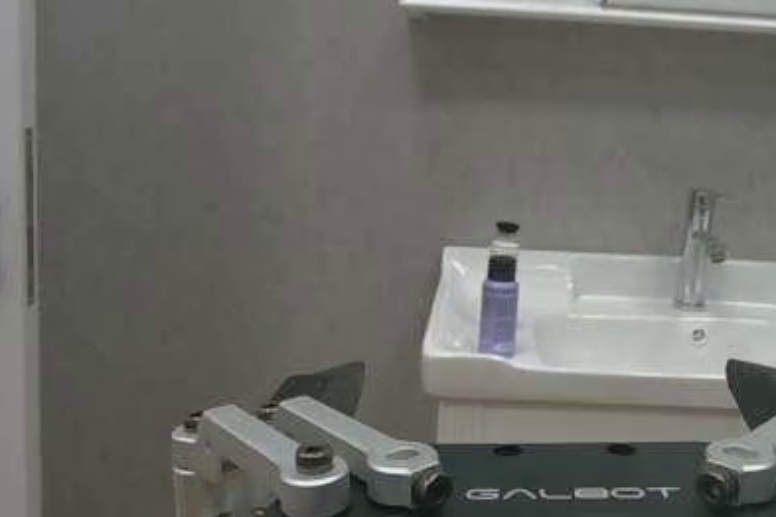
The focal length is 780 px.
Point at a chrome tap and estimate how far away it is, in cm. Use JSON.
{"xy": [703, 247], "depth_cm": 118.2}
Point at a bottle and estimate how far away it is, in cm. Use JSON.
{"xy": [500, 304], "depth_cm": 91.5}
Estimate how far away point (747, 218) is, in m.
1.261
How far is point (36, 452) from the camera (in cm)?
75.7
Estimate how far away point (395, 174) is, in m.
1.235
